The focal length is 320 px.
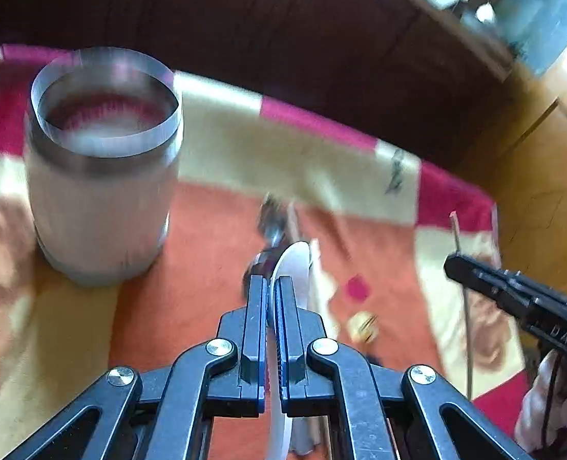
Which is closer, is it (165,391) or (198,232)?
(165,391)

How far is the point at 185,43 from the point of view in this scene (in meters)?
0.809

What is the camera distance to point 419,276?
382 mm

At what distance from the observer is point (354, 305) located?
1.000ft

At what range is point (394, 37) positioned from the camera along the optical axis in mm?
829

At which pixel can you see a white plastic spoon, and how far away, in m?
[295, 260], 0.140 m

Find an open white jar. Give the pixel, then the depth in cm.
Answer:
(99, 203), 13.3 cm

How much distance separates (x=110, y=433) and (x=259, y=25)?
98.1 cm

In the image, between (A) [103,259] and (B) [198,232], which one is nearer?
(A) [103,259]

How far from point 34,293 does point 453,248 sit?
519 millimetres

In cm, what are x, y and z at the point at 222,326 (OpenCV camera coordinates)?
(-1.9, 3.0, 9.4)

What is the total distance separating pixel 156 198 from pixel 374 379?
146 mm

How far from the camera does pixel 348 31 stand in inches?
32.24

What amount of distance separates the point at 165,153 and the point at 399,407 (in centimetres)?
14.7

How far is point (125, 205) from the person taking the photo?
146 millimetres

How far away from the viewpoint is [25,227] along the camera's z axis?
0.185m

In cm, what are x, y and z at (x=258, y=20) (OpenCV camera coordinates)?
(-6.7, -60.8, 77.3)

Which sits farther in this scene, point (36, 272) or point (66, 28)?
point (66, 28)

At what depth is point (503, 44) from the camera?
79.3 cm
